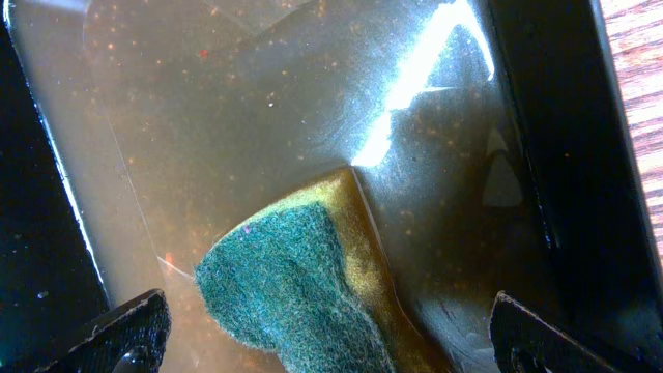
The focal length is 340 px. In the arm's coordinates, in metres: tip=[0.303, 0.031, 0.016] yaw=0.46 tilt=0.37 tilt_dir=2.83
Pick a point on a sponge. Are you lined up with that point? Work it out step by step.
Sponge: at (295, 285)
Where the gripper would land: (335, 294)
Error right in the picture ~ -0.013 m
Error up in the picture ~ 0.002 m
Picture right, in the arm's axes = (cos(yaw), sin(yaw)) = (cos(0.46), sin(0.46)) = (0.896, 0.444)
Picture up, in the arm's axes = (-sin(yaw), cos(yaw)) = (-0.444, 0.896)
Move = error right * picture right + error up * picture up = -0.013 * (0.896, 0.444) + 0.002 * (-0.444, 0.896) = (-0.013, -0.004) m
Goal = tip + move = (0.303, 0.031) + (-0.013, -0.004) = (0.290, 0.027) m
Distance to move = sqrt((-0.013)**2 + (-0.004)**2) = 0.014 m
Lined up (within 0.02 m)? 0.014 < 0.02, so yes
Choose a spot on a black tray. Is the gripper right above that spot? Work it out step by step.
Black tray: at (559, 124)
Where the gripper would land: (335, 294)
Error right in the picture ~ 0.052 m
Error up in the picture ~ 0.053 m
Picture right, in the arm's axes = (cos(yaw), sin(yaw)) = (cos(0.46), sin(0.46)) = (0.896, 0.444)
Picture up, in the arm's axes = (-sin(yaw), cos(yaw)) = (-0.444, 0.896)
Move = error right * picture right + error up * picture up = 0.052 * (0.896, 0.444) + 0.053 * (-0.444, 0.896) = (0.023, 0.071) m
Goal = tip + move = (0.303, 0.031) + (0.023, 0.071) = (0.326, 0.102) m
Distance to move = sqrt(0.023**2 + 0.071**2) = 0.075 m
Lined up (within 0.02 m)? 0.075 >= 0.02, so no
